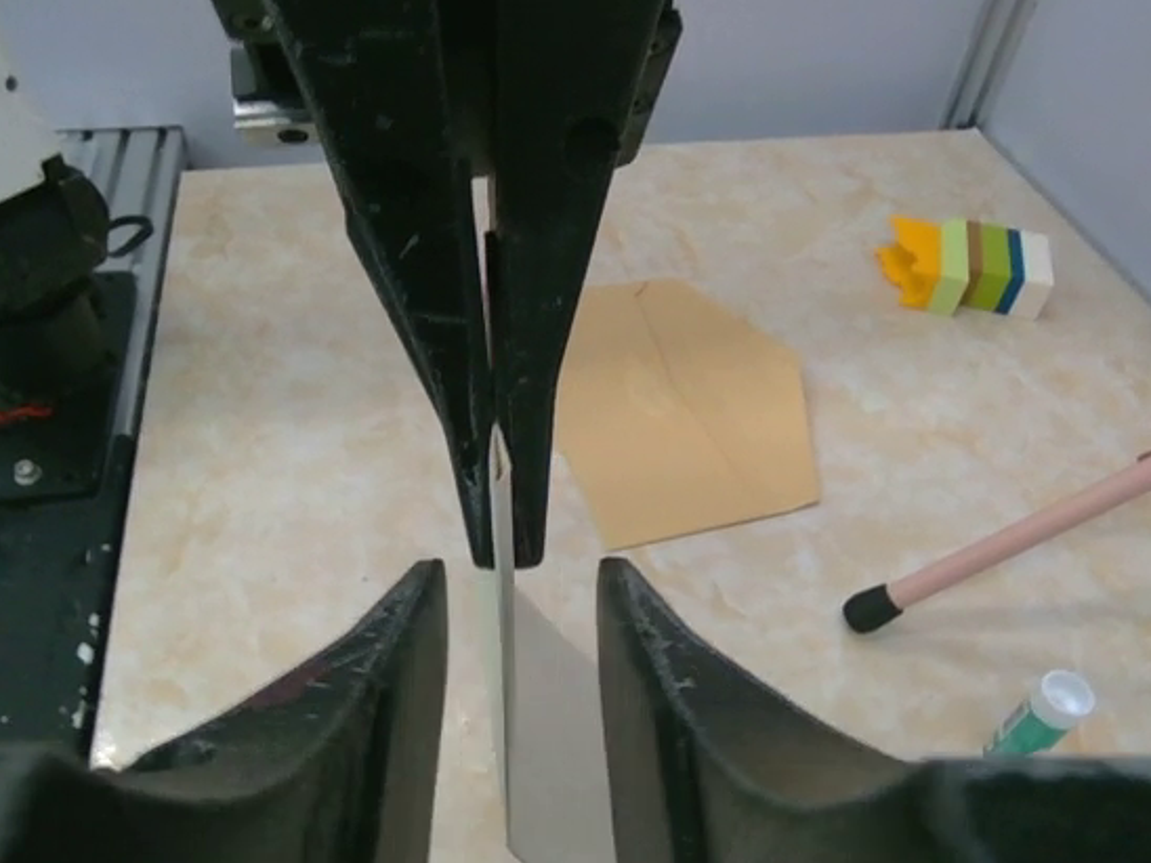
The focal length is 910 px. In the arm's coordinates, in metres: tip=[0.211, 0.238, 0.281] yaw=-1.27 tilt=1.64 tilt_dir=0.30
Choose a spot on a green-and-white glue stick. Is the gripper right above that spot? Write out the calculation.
Green-and-white glue stick: at (1055, 706)
Spot straight below the gripper: below the picture
Gap right in the picture ≈ 0.216 m
Gap up in the picture ≈ 0.084 m
Picture right, in the arm's axes = (cos(yaw), sin(yaw)) = (cos(-1.27), sin(-1.27)) = (0.296, -0.955)
Picture up, in the arm's axes = (-sin(yaw), cos(yaw)) = (0.955, 0.296)
Move = gap right · picture right + gap up · picture up = 0.216 · (0.296, -0.955) + 0.084 · (0.955, 0.296) = (0.144, -0.181) m
Goal = tip + move = (0.211, 0.238) + (0.144, -0.181) = (0.355, 0.057) m
Distance to move = √(0.144² + (-0.181)²) = 0.231 m
Lined up (within 0.02 m)? 0.231 ≥ 0.02, so no
